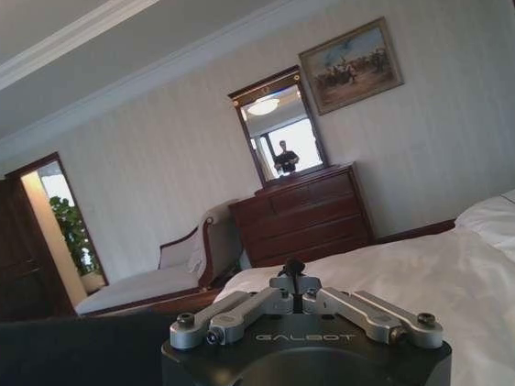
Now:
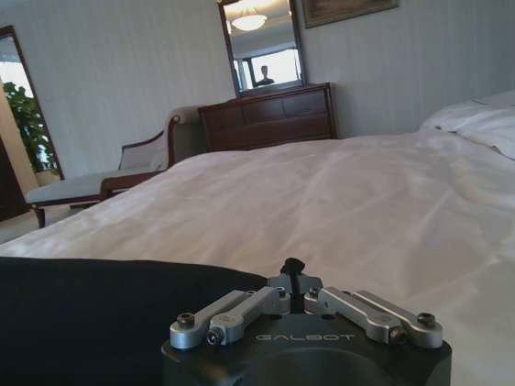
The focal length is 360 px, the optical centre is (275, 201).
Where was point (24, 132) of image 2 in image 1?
[69, 239]
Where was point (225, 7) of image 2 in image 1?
[242, 108]
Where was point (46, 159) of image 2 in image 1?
[89, 261]
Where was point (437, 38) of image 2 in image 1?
[449, 106]
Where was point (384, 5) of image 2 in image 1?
[390, 84]
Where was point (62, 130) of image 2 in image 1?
[103, 236]
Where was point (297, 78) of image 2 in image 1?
[318, 161]
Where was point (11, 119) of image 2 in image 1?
[57, 229]
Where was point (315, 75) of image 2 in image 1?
[335, 156]
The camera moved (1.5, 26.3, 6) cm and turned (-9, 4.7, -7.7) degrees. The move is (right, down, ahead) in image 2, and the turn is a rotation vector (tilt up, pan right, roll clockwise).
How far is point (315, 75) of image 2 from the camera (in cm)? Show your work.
Match in image 1: (335, 156)
Lens distortion: small
With the camera's turn undone = (335, 156) rotated by (9, -4.7, 7.7) degrees = (316, 105)
Shift in y = 105 − 75 = 30 px
Pixels from centre = 105 − 201 = -96 px
Depth = (focal length × move down − pixels from centre × move ahead) / shift = (360 × 26.3 − (-96) × 6) / 30 = (9468 − (-576)) / 30 = 10044 / 30 = 334.8 cm
